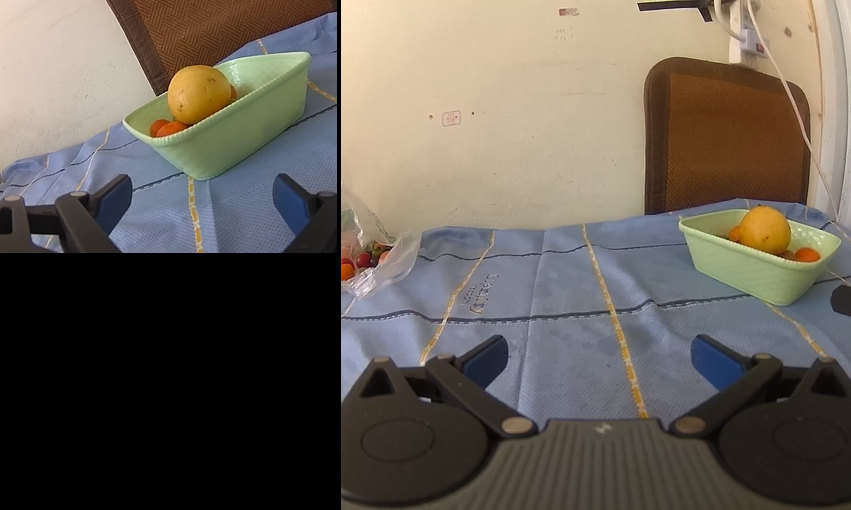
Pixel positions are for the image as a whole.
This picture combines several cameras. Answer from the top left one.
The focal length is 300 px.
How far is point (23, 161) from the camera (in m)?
0.553
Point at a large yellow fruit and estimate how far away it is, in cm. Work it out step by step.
Pixel: (200, 94)
Edge pixels: (168, 108), (225, 75)
Span in the image = √((225 − 168)² + (108 − 75)²) = 66 px
True span ≈ 6.4 cm
Depth = focal length × true span ÷ span in the image = 300 × 6.4 ÷ 66 = 29.1 cm
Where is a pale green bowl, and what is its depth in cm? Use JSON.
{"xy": [248, 132], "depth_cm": 24.5}
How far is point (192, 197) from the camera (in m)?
0.229
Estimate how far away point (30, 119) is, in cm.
54.7
